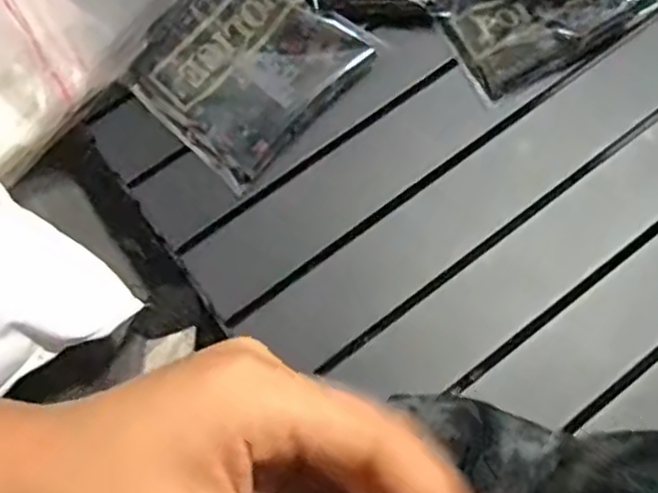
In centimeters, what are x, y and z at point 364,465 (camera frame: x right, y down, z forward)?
(0.9, 5.4, 18.7)

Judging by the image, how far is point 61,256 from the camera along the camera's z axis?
45.9 centimetres

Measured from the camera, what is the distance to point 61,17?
0.494 meters

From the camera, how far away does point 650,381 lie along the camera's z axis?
44.3 cm

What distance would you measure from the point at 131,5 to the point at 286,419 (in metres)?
0.389

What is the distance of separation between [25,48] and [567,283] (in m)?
0.389

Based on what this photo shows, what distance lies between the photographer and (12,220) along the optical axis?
17.86 inches

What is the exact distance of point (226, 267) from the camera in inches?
18.99

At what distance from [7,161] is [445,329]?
31.0 cm

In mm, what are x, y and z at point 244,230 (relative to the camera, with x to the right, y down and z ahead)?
(-55, -11, 488)

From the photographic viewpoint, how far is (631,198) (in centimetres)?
46.6

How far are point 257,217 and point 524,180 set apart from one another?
17.9 cm

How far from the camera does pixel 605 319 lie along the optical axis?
1.444 feet

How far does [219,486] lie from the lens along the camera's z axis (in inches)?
7.57

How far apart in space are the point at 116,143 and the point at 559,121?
12.18 inches

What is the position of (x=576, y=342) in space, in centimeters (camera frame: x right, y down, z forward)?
(15.1, 5.8, 44.1)

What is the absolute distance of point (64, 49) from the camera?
0.493 metres

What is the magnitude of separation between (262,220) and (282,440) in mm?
308
